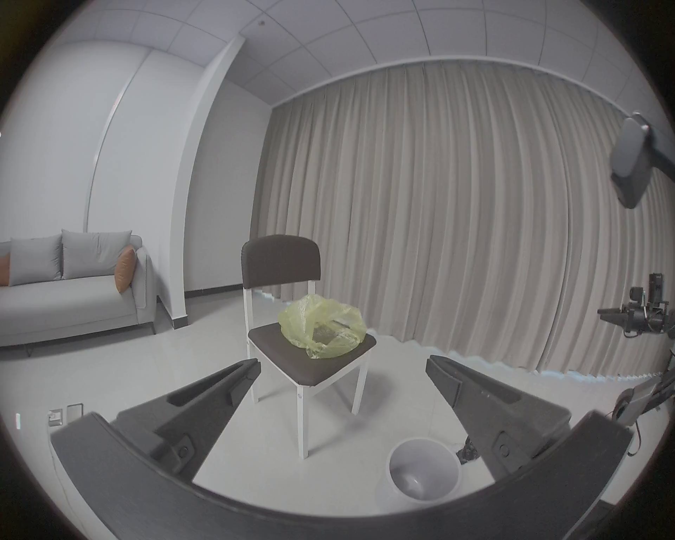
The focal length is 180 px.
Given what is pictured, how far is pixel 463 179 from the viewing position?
119.3 cm

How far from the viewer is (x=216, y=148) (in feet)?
5.920

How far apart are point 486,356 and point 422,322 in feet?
2.096

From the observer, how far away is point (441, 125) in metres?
1.202

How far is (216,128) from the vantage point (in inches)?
67.29

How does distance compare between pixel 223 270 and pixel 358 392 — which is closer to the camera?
pixel 358 392

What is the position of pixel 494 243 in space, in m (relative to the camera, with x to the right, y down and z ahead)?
(1.181, -0.211, 1.101)

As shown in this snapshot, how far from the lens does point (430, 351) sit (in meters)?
1.391

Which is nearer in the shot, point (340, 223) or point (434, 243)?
point (434, 243)

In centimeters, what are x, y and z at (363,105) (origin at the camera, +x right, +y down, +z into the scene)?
(28.8, -182.6, 157.0)

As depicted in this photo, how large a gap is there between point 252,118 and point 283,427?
3.465 meters

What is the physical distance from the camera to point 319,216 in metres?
1.892

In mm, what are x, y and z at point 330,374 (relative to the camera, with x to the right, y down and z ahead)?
(-20, 304, 491)

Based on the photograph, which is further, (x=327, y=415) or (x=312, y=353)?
(x=327, y=415)

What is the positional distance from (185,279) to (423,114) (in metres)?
3.129

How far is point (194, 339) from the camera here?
3.703 ft

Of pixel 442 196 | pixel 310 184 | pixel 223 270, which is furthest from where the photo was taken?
pixel 223 270

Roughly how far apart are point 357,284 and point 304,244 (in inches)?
40.85

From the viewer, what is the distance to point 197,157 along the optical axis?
1.628 m

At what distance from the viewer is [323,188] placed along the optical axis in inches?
73.03

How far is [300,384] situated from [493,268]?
58.73 inches

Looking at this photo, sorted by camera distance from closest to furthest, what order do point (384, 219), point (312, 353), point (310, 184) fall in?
point (312, 353)
point (384, 219)
point (310, 184)

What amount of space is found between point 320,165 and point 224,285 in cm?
200.6
